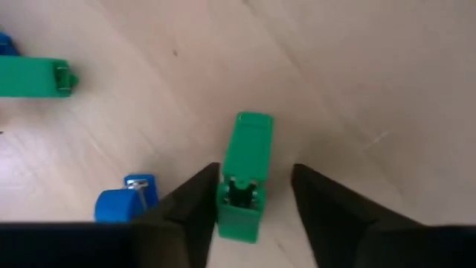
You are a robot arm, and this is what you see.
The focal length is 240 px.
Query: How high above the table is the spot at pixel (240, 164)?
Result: roughly 23 millimeters
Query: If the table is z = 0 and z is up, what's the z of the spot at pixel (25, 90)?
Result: roughly 17 millimeters
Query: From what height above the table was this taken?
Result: roughly 107 millimeters
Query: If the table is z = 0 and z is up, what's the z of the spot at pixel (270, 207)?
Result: roughly 0 millimeters
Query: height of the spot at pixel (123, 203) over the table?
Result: roughly 23 millimeters
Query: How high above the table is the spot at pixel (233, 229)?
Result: roughly 22 millimeters
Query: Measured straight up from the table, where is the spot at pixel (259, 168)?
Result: roughly 23 millimeters
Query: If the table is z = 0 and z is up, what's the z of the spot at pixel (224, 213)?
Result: roughly 26 millimeters
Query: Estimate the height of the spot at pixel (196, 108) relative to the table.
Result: roughly 0 millimeters
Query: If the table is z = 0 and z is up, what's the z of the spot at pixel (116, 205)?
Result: roughly 23 millimeters
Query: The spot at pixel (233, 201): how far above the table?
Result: roughly 24 millimeters
